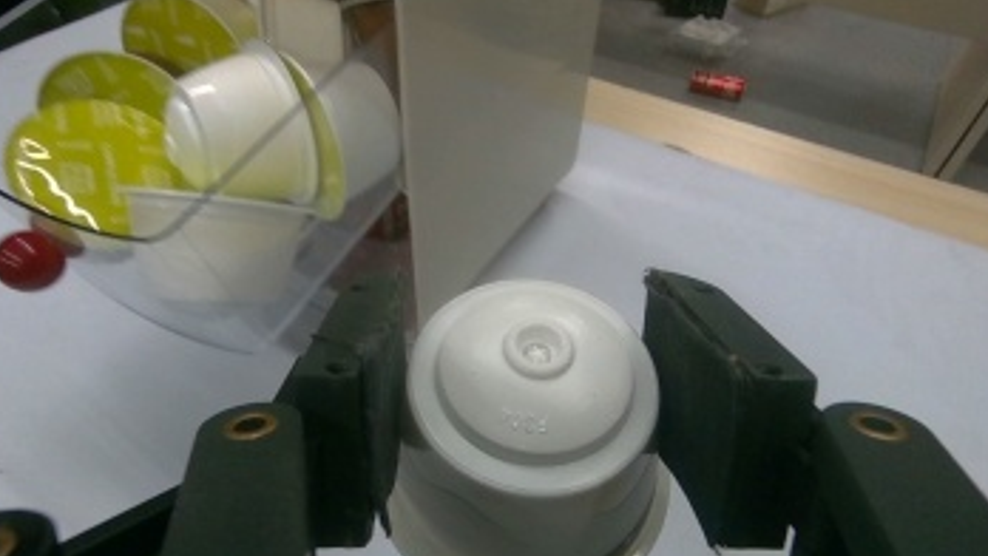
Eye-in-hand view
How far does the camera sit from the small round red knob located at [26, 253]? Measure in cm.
about 16.6 centimetres
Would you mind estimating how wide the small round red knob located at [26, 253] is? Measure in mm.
about 16 millimetres
